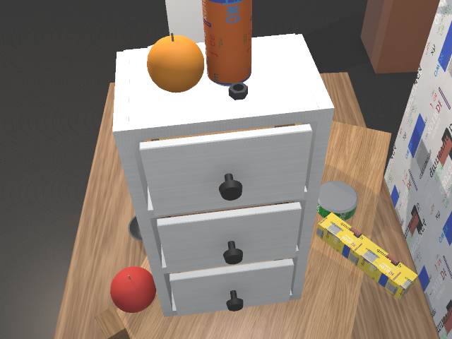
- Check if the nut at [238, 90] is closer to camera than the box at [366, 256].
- yep
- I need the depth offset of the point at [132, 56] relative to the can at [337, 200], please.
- approx. -343 millimeters
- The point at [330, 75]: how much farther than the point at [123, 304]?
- approx. 499 millimeters
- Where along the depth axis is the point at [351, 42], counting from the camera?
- approx. 3032 millimeters
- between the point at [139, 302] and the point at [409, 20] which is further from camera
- the point at [409, 20]
